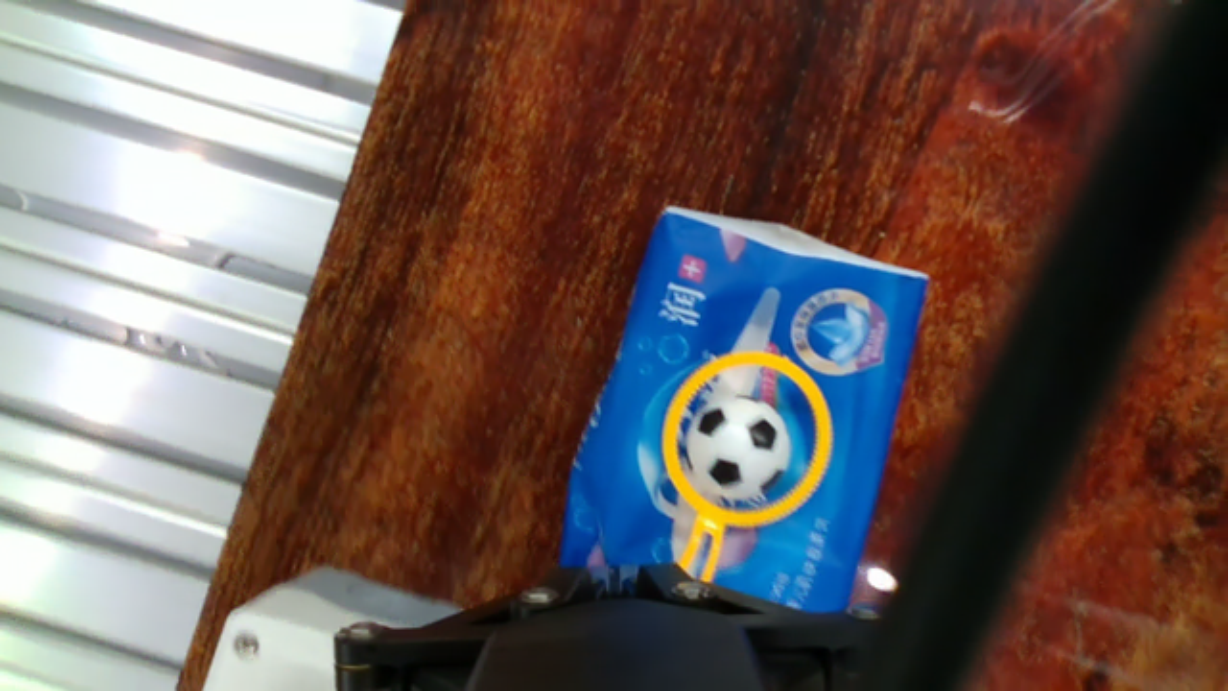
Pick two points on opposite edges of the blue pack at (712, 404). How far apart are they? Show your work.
Real span ~ 10.0 cm
Opposite edges: (608, 380), (888, 447)
Span in the image = sqrt((888 - 608)**2 + (447 - 380)**2) = 288 px
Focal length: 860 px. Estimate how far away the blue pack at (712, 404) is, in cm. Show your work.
Distance from the camera = focal length * real span / span in the image = 860 * 10.0 / 288 = 29.9 cm
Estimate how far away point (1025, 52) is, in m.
0.345
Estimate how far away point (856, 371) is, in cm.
30.2
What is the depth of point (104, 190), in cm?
34.7
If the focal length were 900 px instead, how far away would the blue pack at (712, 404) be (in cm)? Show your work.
Distance from the camera = focal length * real span / span in the image = 900 * 10.0 / 288 = 31.2 cm
